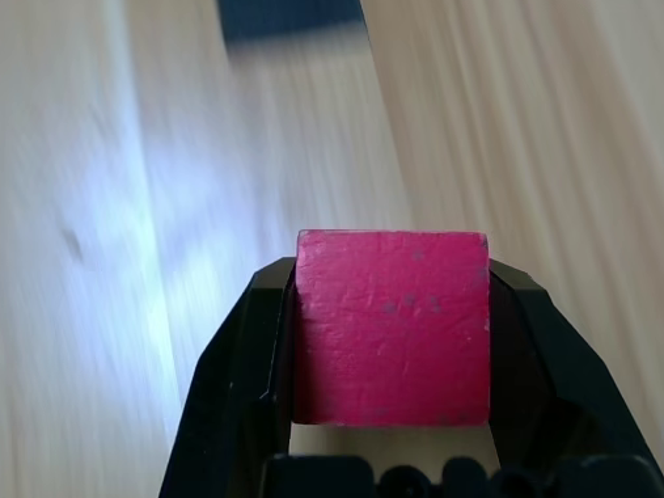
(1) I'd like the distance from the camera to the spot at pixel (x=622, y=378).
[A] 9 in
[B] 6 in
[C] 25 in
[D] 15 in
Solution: [B]
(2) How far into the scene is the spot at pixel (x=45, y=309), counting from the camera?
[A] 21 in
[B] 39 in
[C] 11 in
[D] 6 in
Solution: [D]
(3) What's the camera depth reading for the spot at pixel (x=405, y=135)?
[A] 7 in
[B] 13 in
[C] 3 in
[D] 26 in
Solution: [A]
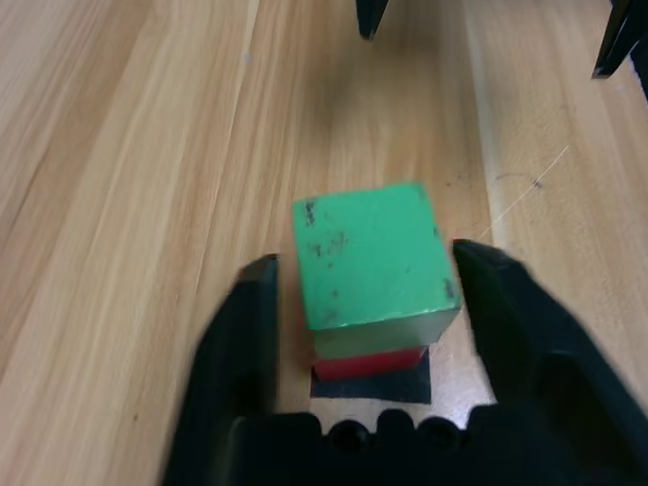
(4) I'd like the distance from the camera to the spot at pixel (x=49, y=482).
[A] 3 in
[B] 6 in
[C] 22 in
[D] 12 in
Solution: [B]
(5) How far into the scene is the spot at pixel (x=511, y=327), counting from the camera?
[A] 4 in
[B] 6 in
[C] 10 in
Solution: [A]
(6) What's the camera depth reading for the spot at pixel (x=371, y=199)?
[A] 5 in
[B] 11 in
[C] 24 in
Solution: [A]
